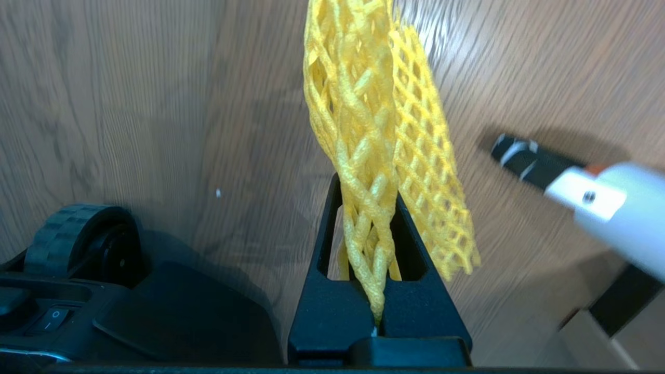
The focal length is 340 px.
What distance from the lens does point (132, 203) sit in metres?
0.479

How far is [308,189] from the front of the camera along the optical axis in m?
0.452

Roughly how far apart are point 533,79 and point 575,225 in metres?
0.224

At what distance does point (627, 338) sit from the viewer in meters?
0.460

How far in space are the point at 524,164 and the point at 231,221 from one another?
14.93 inches

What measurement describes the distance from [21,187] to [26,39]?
0.218m

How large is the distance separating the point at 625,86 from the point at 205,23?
0.479 m

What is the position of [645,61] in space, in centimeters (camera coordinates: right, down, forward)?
(34.5, -14.0, 36.1)

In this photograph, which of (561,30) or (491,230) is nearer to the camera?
(561,30)

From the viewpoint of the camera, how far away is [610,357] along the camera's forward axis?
470mm

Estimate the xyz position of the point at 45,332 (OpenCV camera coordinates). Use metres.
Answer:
(-0.248, 0.124, 0.284)

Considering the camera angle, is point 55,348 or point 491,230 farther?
point 491,230

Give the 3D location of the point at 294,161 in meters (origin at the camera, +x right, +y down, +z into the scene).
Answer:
(-0.051, -0.034, 0.436)

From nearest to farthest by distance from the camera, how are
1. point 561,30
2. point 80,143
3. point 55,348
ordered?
point 55,348 → point 561,30 → point 80,143

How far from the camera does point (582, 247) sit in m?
0.474

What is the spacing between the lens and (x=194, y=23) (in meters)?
0.365

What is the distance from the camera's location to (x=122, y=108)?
415 millimetres

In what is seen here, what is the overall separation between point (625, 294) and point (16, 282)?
0.748m

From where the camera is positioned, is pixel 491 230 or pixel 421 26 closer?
pixel 421 26

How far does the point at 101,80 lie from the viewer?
1.311 ft

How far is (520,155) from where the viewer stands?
13.40 inches

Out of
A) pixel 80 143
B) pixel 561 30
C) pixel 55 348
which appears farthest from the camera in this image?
pixel 80 143

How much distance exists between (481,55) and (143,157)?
1.446 feet
